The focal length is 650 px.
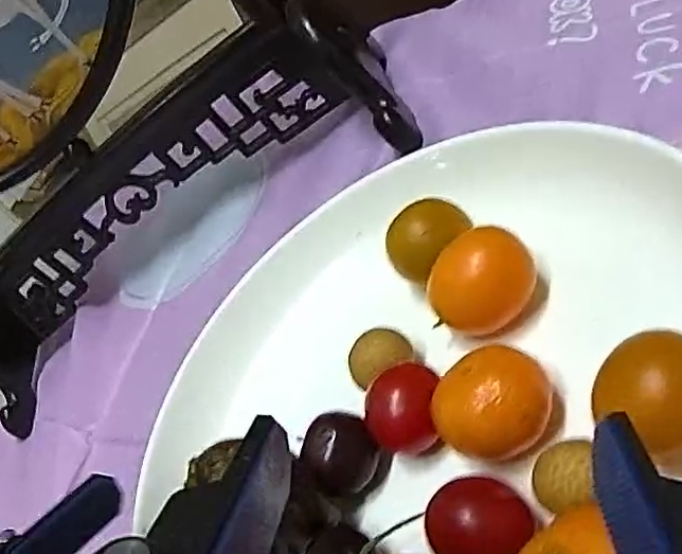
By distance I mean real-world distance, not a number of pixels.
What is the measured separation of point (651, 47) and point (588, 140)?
10.9 centimetres

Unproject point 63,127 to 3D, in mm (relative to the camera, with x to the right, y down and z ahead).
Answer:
(-188, -96, 399)

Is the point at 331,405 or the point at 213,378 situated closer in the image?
the point at 331,405

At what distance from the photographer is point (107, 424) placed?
39.1 centimetres

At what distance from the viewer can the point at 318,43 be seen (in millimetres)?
365

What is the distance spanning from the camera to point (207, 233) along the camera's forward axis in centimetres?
46.4

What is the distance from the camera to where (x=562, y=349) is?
0.705 feet

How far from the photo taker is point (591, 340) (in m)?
0.209

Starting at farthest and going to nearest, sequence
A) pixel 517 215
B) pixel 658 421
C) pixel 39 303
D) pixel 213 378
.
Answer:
pixel 39 303, pixel 213 378, pixel 517 215, pixel 658 421

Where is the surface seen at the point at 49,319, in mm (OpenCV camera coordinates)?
(-246, 36, 509)

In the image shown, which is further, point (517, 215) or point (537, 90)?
point (537, 90)

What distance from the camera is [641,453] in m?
0.095

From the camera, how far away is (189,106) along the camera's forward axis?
409 millimetres

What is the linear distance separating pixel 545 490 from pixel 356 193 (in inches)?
7.00

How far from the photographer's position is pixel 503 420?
183mm

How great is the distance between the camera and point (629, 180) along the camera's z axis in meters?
0.214

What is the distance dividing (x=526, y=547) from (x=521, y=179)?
15.7 centimetres

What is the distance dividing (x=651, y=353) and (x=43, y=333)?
0.496 metres

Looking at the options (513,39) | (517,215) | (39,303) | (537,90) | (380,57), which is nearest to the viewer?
(517,215)

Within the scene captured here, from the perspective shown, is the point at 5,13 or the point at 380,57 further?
the point at 380,57

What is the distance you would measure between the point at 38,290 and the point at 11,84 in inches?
6.97

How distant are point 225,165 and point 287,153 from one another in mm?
77

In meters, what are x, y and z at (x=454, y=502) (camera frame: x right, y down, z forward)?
(0.030, 0.062, 0.171)
